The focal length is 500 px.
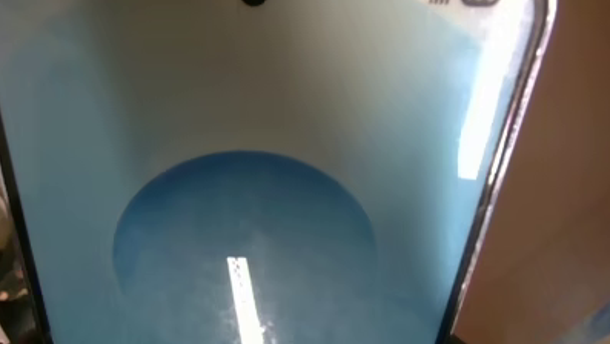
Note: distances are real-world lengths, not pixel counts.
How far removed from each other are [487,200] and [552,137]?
787mm

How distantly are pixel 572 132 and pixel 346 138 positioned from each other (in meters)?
0.807

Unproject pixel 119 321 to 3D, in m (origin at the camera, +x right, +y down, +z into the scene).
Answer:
(-0.032, 0.026, 0.081)

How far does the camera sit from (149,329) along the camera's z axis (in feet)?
0.269

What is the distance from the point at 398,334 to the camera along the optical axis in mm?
87

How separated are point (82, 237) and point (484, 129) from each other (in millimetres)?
61

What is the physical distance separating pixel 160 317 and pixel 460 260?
0.162 feet

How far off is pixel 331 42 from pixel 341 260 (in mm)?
34

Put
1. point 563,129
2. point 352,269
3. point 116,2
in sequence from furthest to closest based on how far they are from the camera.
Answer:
point 563,129, point 352,269, point 116,2

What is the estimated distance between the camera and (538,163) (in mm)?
797

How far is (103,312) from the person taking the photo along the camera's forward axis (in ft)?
0.262

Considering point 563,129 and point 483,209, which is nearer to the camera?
point 483,209

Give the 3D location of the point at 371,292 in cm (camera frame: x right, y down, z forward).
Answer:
(1.0, 2.0, 8.3)

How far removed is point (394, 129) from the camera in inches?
2.78

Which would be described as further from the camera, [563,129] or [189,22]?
[563,129]

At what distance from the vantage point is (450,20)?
0.212 ft

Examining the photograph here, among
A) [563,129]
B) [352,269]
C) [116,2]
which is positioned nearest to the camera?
[116,2]

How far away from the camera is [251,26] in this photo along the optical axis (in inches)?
2.47

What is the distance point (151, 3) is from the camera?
0.197 feet

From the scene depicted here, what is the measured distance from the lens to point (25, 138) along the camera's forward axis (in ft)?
0.216

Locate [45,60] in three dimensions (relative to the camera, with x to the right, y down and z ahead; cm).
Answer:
(-3.4, -1.5, 6.2)
